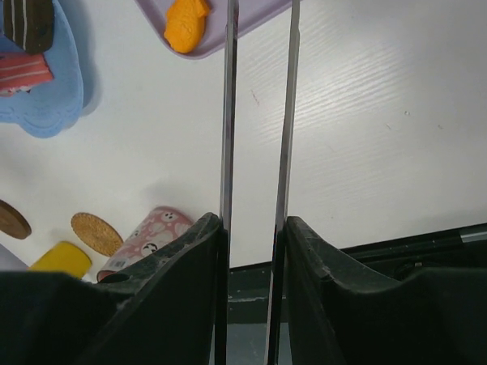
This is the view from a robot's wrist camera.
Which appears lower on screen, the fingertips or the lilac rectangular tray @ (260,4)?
the fingertips
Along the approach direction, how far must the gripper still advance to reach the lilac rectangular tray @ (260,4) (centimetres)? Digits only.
19
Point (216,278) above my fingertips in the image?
no
